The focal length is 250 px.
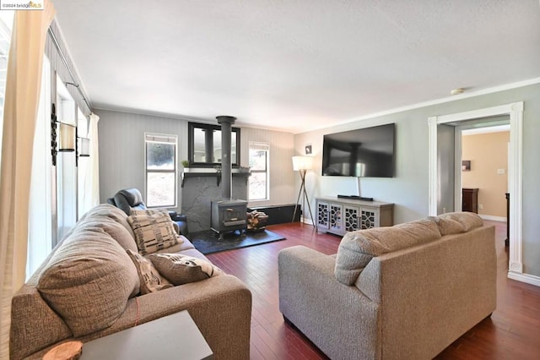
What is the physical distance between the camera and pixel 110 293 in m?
1.04

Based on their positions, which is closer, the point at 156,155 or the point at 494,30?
the point at 494,30

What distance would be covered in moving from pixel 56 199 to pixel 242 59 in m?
2.10

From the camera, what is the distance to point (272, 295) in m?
2.60

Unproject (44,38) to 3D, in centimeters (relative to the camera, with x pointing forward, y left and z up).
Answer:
(118, 108, 67)

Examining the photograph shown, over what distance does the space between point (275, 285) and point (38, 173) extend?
7.78ft

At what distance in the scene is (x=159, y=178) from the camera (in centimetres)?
493

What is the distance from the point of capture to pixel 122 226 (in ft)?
7.18

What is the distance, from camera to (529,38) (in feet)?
6.61

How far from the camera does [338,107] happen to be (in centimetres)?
423

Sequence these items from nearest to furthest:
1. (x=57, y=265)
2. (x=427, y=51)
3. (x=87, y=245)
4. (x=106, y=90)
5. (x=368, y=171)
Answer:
(x=57, y=265) → (x=87, y=245) → (x=427, y=51) → (x=106, y=90) → (x=368, y=171)

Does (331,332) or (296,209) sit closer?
(331,332)

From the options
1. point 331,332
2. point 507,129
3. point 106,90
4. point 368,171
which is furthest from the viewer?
point 507,129

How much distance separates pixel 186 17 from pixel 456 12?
6.22 feet

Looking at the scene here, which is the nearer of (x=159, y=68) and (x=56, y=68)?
(x=56, y=68)

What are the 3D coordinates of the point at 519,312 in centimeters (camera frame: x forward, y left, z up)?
(228, -230, -122)

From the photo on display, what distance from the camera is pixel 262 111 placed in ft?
14.6

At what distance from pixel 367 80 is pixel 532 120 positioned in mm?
1976

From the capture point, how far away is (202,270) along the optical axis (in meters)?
1.44

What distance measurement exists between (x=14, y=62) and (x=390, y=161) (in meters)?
4.61

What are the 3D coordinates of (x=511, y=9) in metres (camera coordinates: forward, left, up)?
(1.67, -1.64, 1.15)

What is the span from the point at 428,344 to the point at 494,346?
2.35 ft

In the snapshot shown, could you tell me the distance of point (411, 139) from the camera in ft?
13.5
